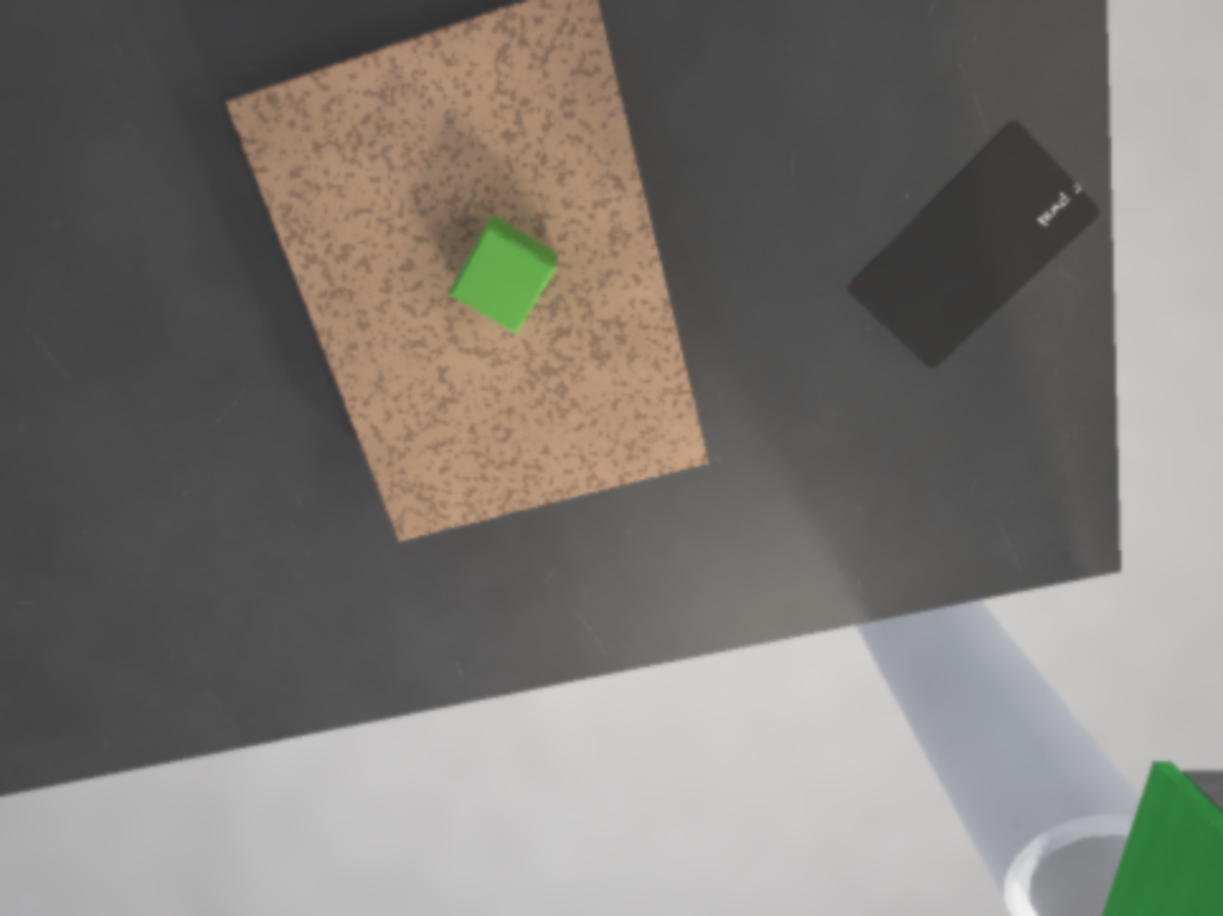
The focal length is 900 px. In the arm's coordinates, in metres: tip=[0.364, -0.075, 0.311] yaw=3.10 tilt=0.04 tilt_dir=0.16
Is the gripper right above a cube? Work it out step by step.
Cube: pixel (503, 275)
Where the gripper would land: (554, 268)
Error right in the picture ≈ -0.017 m
Error up in the picture ≈ 0.003 m
Picture right, in the arm's axes = (cos(yaw), sin(yaw)) = (cos(3.10), sin(3.10)) = (-0.999, 0.042)
Picture up, in the arm's axes = (-sin(yaw), cos(yaw)) = (-0.042, -0.999)
Move = error right · picture right + error up · picture up = -0.017 · (-0.999, 0.042) + 0.003 · (-0.042, -0.999) = (0.017, -0.004) m
New position = tip + move = (0.364, -0.075) + (0.017, -0.004) = (0.381, -0.079) m
Length of the move = √(0.017² + (-0.004)²) = 0.017 m
Lined up (within 0.02 m)? 0.017 < 0.02, so yes
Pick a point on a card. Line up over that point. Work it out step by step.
Card: pixel (975, 247)
Where the gripper would land: (554, 268)
Error right in the picture ≈ 0.169 m
Error up in the picture ≈ 0.002 m
Picture right, in the arm's axes = (cos(yaw), sin(yaw)) = (cos(3.10), sin(3.10)) = (-0.999, 0.042)
Picture up, in the arm's axes = (-sin(yaw), cos(yaw)) = (-0.042, -0.999)
Move = error right · picture right + error up · picture up = 0.169 · (-0.999, 0.042) + 0.002 · (-0.042, -0.999) = (-0.169, 0.005) m
New position = tip + move = (0.364, -0.075) + (-0.169, 0.005) = (0.195, -0.070) m
Length of the move = √((-0.169)² + 0.005²) = 0.169 m
Lined up to begin with (within 0.02 m)? 0.169 ≥ 0.02, so no
